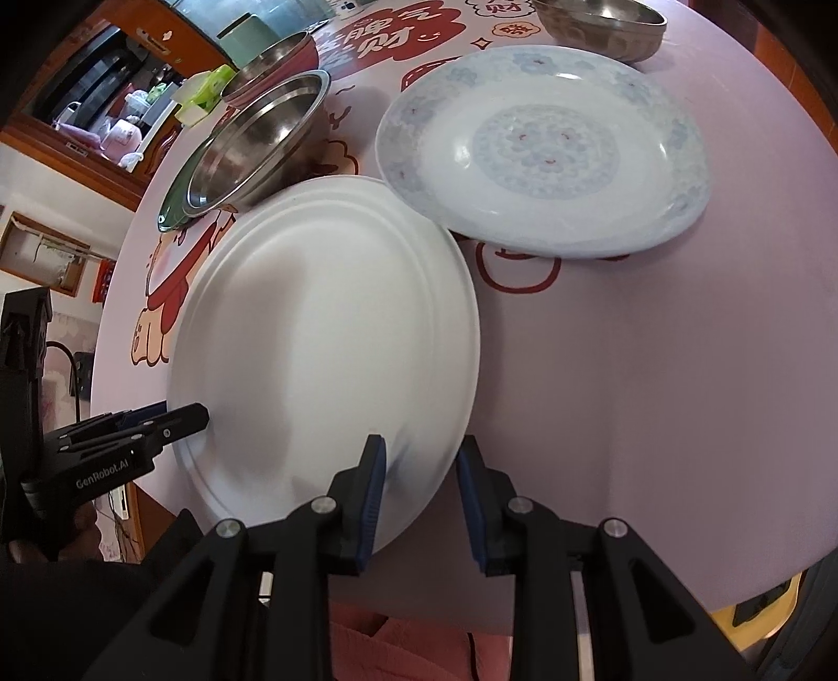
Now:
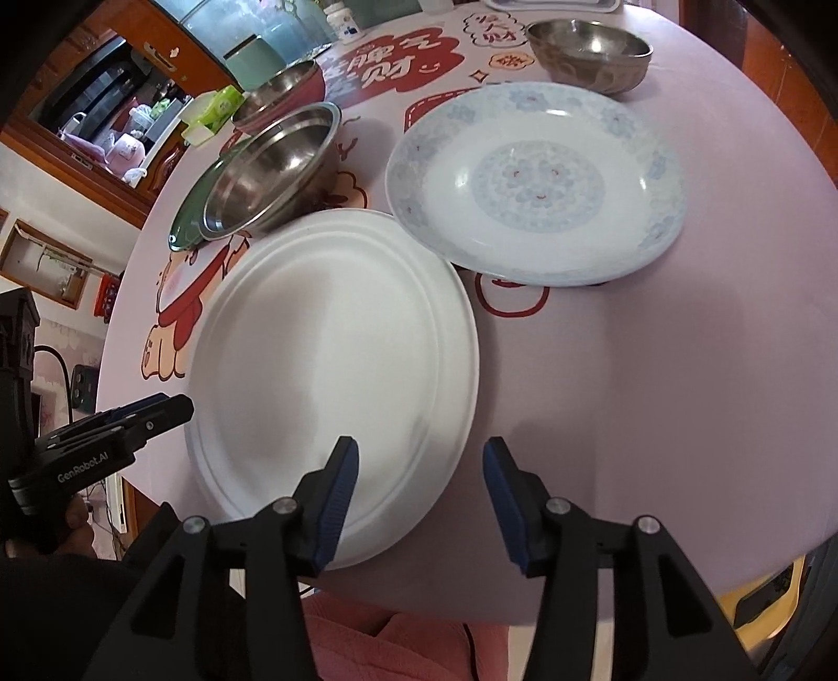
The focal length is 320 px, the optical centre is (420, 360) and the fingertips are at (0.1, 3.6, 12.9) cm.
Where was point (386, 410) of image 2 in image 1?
[377, 399]
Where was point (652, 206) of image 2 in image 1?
[674, 175]
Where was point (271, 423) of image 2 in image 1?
[257, 416]
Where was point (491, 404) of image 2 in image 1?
[495, 392]
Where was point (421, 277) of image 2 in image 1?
[416, 248]
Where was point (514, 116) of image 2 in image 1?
[519, 79]
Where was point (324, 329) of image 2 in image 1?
[310, 307]
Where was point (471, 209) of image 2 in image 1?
[471, 173]
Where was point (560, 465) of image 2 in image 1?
[571, 462]
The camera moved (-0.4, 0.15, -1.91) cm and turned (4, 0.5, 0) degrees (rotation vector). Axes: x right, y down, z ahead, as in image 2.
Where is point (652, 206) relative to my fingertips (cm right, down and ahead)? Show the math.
Match in image 1: (674, 175)
Lens distortion: too large to triangulate
Depth ≈ 12.6 cm
Right of the camera ≈ 12.7 cm
Down from the camera ≈ -8.5 cm
Offset = (right, down, depth) - fingertips = (12.7, -8.5, 12.6) - (0.1, 3.6, 12.9) = (12.6, -12.1, -0.3) cm
Between the fingers? no
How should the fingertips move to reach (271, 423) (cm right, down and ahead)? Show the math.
Match in image 1: (257, 416)
Lens distortion: too large to triangulate
Depth ≈ 18.8 cm
Right of the camera ≈ -9.6 cm
Down from the camera ≈ 4.0 cm
Offset = (right, down, depth) - fingertips = (-9.6, 4.0, 18.8) - (0.1, 3.6, 12.9) = (-9.7, 0.4, 5.9) cm
Between the fingers? no
